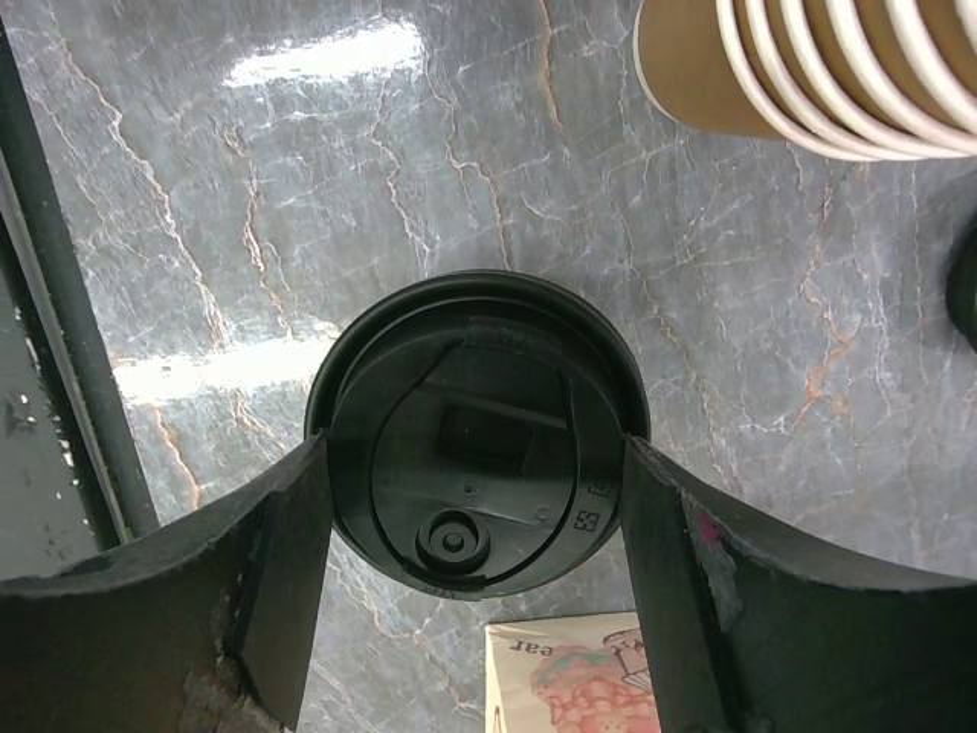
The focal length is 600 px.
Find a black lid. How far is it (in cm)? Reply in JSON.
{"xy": [477, 400], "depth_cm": 14.4}
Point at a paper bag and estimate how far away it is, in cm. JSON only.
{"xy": [561, 675], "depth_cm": 25.8}
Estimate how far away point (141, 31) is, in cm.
20.0
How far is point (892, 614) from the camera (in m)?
0.049
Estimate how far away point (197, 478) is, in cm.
25.1
